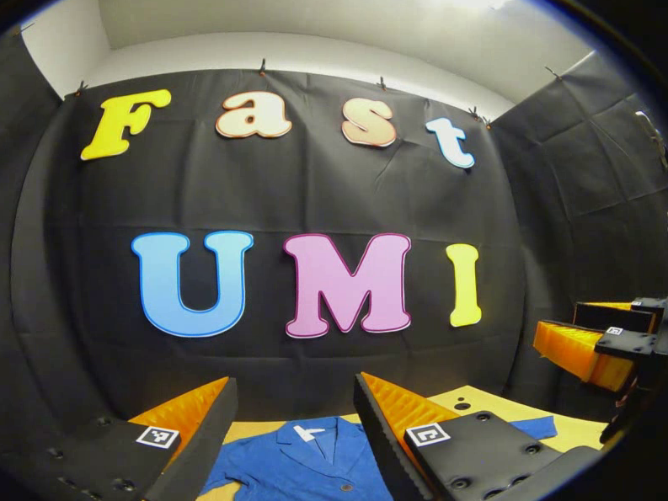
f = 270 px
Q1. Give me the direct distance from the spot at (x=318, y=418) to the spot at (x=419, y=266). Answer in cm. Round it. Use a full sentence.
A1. From the spot at (x=318, y=418) to the spot at (x=419, y=266) it is 63 cm.

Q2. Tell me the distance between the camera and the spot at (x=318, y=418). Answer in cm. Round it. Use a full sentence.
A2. The spot at (x=318, y=418) appears at a camera distance of 70 cm.

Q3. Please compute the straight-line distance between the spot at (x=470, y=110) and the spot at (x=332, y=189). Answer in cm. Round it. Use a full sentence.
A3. The actual distance between the spot at (x=470, y=110) and the spot at (x=332, y=189) is close to 87 cm.

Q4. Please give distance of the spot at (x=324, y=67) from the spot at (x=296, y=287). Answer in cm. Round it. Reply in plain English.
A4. Straight-line distance, the spot at (x=324, y=67) to the spot at (x=296, y=287): 93 cm.

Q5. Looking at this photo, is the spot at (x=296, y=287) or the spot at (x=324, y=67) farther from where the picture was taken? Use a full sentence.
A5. Checking the spot at (x=296, y=287) against the spot at (x=324, y=67), the farther from the camera turns out to be the spot at (x=324, y=67).

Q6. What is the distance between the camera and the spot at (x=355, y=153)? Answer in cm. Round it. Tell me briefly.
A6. The scene depth at the spot at (x=355, y=153) is 79 cm.

